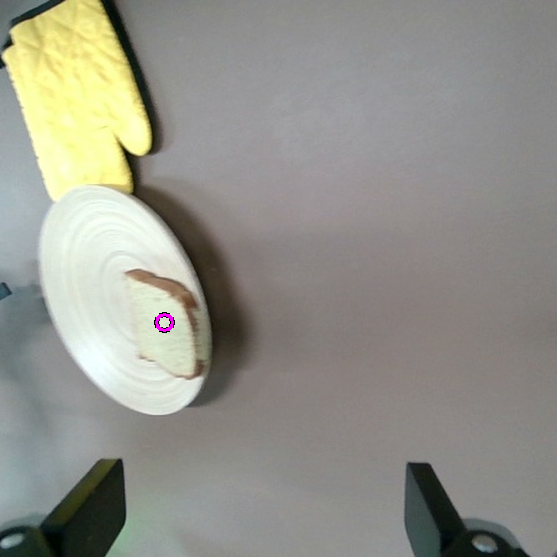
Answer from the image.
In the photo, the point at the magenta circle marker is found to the left of the gripper.
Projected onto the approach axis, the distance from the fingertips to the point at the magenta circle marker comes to 15.0 inches.
